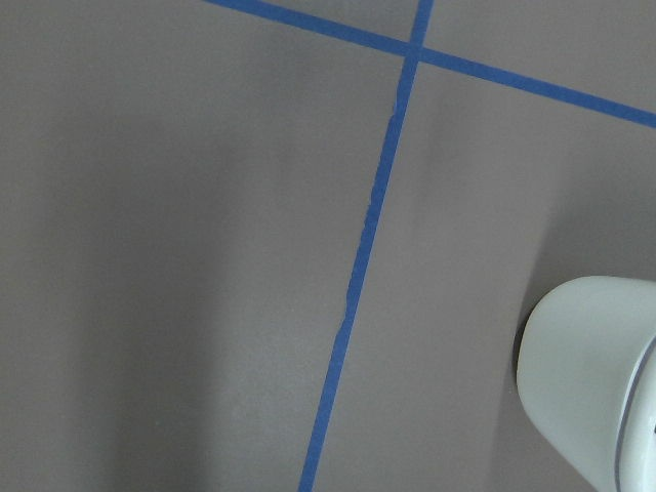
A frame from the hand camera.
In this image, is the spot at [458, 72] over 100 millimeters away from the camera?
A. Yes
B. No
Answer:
A
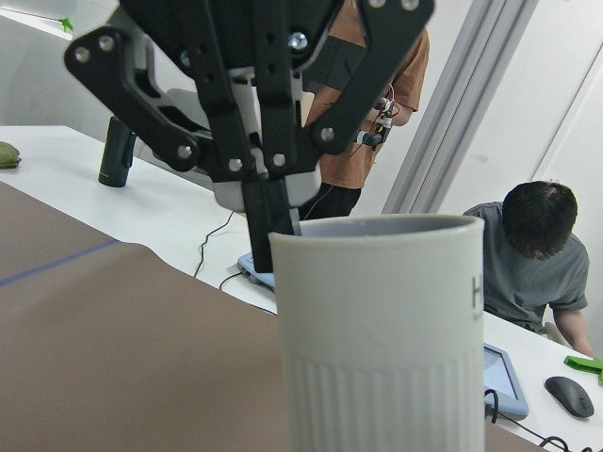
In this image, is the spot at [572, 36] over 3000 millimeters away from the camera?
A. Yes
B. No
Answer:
B
